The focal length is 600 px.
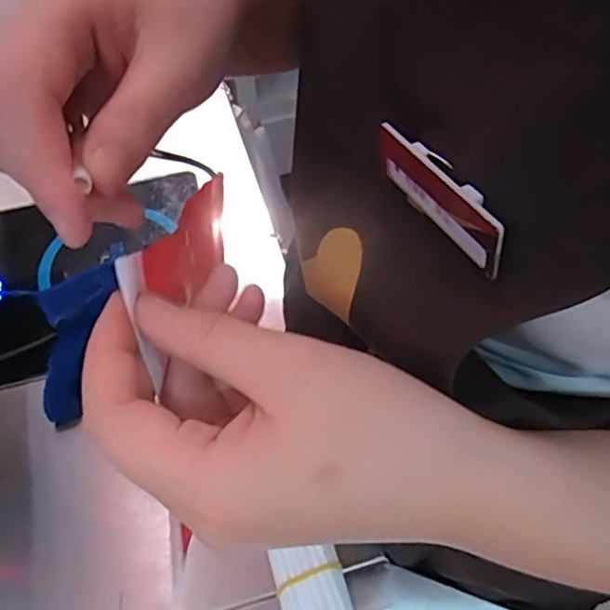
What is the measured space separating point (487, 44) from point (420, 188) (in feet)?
0.173

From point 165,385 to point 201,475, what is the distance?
0.048 metres

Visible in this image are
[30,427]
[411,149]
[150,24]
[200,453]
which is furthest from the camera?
[30,427]

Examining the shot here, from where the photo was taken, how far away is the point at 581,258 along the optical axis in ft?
0.550

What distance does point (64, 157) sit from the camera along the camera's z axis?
0.542ft

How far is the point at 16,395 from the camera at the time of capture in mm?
493

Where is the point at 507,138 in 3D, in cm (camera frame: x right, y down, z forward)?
(6.4, -5.3, 18.9)

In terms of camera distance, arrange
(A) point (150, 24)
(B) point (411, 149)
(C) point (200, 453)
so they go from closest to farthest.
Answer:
(C) point (200, 453) < (A) point (150, 24) < (B) point (411, 149)

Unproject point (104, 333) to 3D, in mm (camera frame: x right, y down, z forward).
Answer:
(-59, 8, 175)

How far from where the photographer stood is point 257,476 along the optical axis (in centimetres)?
15.3

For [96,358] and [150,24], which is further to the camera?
[150,24]

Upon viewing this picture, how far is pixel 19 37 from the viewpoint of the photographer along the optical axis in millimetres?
172

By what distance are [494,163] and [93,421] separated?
0.476 ft

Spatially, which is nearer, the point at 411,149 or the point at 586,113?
the point at 586,113

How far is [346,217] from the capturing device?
267mm

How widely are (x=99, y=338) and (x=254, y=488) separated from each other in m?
0.064

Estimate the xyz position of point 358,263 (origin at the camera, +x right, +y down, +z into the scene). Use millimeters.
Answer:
(22, -17, 248)

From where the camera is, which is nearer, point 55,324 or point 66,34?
point 66,34

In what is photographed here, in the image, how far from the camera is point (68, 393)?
18.41 inches

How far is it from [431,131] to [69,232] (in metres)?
0.134

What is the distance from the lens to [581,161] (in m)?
0.170

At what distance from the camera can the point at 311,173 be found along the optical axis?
11.35 inches
